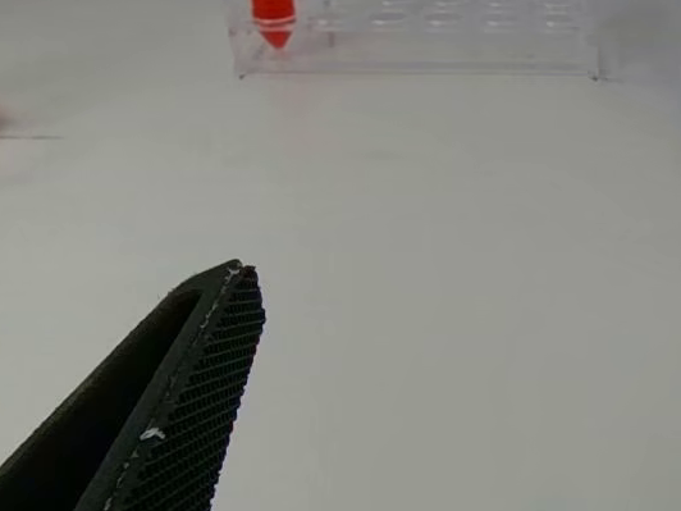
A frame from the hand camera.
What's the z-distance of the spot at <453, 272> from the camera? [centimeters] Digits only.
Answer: 37.0
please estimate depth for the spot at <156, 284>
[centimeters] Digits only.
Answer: 38.5
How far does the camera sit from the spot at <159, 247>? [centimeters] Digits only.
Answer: 41.1
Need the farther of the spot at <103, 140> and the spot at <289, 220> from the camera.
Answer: spot at <103, 140>
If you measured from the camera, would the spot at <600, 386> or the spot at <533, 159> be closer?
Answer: spot at <600, 386>
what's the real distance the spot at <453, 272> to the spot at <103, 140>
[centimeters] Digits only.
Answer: 23.9
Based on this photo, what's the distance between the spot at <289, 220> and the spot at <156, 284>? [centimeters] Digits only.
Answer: 7.1
